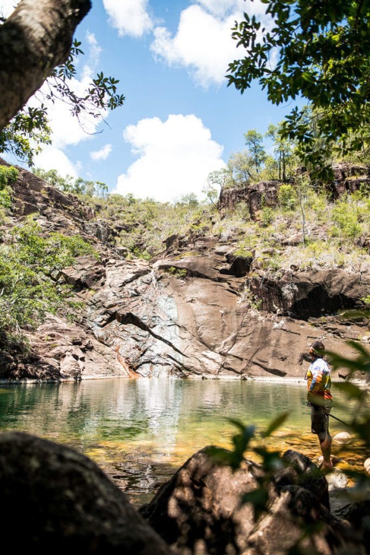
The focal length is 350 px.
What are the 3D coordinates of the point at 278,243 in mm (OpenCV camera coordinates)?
(11269, -4161, 42719)

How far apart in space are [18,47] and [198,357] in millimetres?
32636

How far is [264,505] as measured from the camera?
95 centimetres

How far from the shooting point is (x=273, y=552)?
268 cm

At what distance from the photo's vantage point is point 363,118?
21.3 ft

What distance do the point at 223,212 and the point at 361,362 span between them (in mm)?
56894

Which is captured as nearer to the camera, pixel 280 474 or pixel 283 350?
pixel 280 474

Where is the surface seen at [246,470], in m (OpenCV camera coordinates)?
(0.62, 1.94, 3.55)

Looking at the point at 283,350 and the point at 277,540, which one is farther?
the point at 283,350

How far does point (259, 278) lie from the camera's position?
38000mm

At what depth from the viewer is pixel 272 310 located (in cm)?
3644

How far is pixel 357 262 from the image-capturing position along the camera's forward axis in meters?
34.6

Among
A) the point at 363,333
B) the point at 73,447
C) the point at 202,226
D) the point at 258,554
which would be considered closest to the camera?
the point at 258,554

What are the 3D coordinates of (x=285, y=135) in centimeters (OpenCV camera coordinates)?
(159, -226, 561)

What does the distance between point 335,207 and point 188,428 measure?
39851 millimetres

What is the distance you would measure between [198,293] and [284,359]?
37.6 feet

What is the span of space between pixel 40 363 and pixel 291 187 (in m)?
38.9

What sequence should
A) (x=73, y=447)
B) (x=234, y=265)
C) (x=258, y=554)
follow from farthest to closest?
(x=234, y=265), (x=73, y=447), (x=258, y=554)

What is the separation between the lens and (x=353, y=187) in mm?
47219

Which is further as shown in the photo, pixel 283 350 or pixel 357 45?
pixel 283 350

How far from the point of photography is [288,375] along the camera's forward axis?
30.8 meters

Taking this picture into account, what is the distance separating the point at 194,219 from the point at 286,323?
1290 inches

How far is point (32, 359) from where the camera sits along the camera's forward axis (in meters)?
25.3
